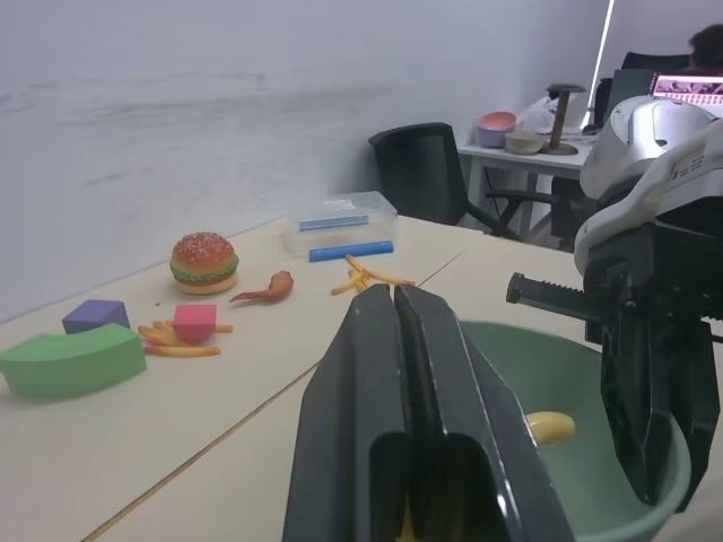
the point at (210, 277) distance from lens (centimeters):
60
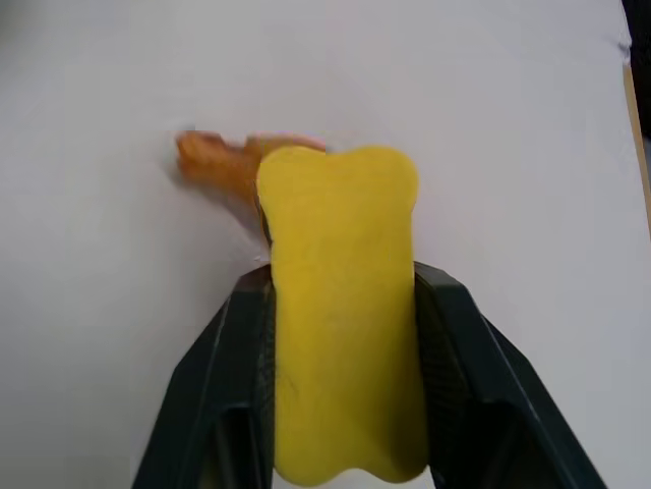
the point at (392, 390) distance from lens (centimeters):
7
